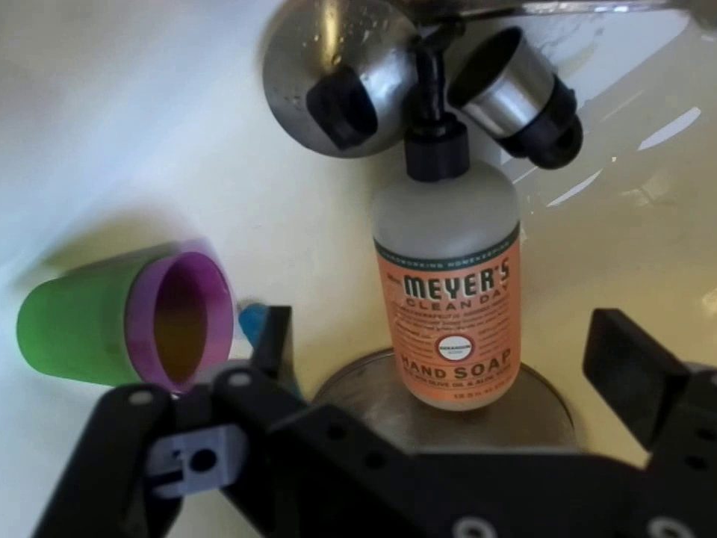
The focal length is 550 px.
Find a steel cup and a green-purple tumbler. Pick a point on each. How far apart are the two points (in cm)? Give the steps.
Steel cup: at (503, 90), depth ≈ 20.2 cm
Green-purple tumbler: at (84, 328), depth ≈ 27.7 cm
Offset across the image ≈ 21.1 cm
Depth offset = 27.7 − 20.2 = 7.5 cm
Straight-line distance = √(offset across the image² + depth offset²) = √(21.1² + 7.5²) = 22.4 cm
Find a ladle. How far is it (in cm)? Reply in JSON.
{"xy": [297, 62], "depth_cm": 21.6}
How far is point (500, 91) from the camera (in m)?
0.20
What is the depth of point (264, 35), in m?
0.24
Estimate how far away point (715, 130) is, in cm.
24.3
